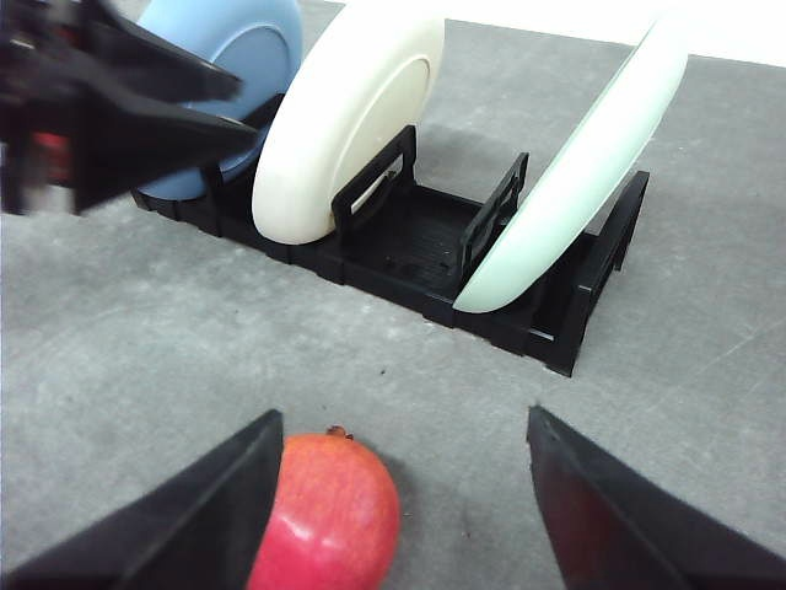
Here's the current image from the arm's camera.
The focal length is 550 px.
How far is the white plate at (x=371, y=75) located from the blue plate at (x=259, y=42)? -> Roughly 139 mm
